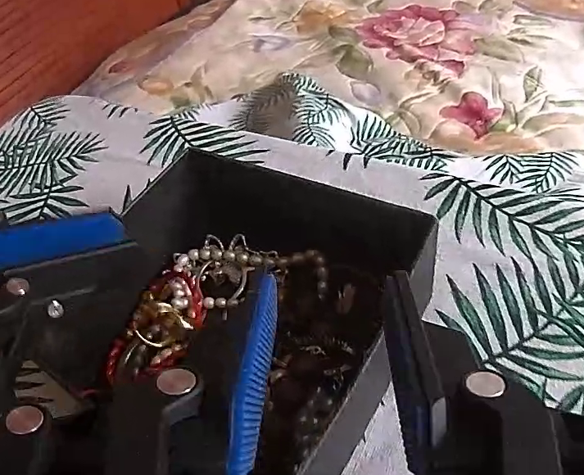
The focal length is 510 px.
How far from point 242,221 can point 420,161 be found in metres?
0.43

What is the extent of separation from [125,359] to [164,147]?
0.17 metres

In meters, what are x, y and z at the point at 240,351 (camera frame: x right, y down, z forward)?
(-0.010, 0.021, 0.092)

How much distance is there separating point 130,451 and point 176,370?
2.1 cm

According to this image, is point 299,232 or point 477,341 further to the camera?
point 299,232

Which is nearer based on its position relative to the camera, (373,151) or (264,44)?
(373,151)

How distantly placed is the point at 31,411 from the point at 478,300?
196 mm

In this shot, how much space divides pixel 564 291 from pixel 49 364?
0.23 metres

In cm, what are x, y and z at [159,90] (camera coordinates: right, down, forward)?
(-23.7, -25.2, 84.0)

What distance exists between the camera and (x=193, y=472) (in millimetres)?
68

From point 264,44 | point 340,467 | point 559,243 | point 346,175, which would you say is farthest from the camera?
point 264,44

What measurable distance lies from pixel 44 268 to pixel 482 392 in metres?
0.12

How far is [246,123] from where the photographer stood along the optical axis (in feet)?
2.63

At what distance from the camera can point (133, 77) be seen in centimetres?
87.2

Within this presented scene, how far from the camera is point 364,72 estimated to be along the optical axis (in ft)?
2.82

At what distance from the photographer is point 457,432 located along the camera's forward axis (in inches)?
3.06

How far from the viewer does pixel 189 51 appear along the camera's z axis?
0.93 metres

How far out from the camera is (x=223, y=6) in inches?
42.77

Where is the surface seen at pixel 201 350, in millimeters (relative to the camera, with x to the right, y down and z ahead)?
(-17, 22, 93)

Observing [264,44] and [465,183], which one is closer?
[465,183]

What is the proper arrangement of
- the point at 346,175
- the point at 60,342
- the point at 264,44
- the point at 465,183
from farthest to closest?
the point at 264,44 → the point at 346,175 → the point at 465,183 → the point at 60,342

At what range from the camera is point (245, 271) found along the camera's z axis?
0.784 feet

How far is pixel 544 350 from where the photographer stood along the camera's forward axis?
19.7cm
